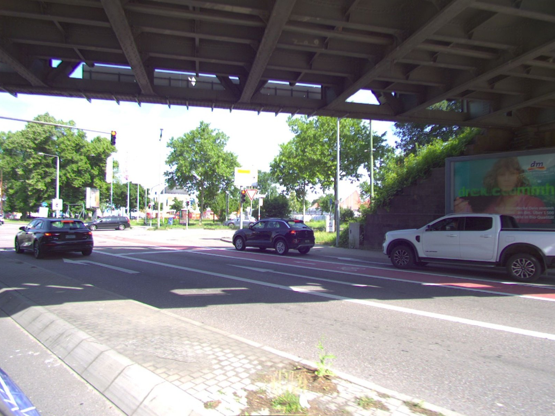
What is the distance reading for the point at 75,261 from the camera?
11.3 metres

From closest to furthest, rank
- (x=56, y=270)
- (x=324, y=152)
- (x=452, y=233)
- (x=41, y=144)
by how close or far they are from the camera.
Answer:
(x=56, y=270) < (x=452, y=233) < (x=324, y=152) < (x=41, y=144)

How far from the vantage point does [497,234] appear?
31.7ft

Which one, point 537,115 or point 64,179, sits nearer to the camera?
point 537,115

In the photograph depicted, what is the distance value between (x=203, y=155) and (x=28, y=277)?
38115 millimetres

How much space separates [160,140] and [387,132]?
23.8 metres

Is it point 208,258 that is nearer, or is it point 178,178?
point 208,258

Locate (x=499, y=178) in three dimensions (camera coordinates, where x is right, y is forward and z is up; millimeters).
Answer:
(8531, 13377, 1098)

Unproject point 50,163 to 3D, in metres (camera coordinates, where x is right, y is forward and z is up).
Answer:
(-45.76, 69.21, 8.71)

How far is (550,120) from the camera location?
13065mm

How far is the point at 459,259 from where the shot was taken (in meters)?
10.3

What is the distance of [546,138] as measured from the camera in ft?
45.6

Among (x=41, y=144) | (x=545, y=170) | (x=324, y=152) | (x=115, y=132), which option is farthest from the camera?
(x=41, y=144)

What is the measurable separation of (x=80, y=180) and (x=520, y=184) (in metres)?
75.4

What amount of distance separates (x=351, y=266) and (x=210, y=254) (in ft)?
19.0

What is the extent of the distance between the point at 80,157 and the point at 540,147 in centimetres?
7864

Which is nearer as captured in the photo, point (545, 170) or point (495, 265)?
point (495, 265)

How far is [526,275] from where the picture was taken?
9.13 m

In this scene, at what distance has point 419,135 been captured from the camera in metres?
25.0

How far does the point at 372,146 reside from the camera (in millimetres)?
29525

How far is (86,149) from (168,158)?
3476cm

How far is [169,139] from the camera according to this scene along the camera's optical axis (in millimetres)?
46523

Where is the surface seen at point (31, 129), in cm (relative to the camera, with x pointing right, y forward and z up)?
(-4908, 6836, 1519)
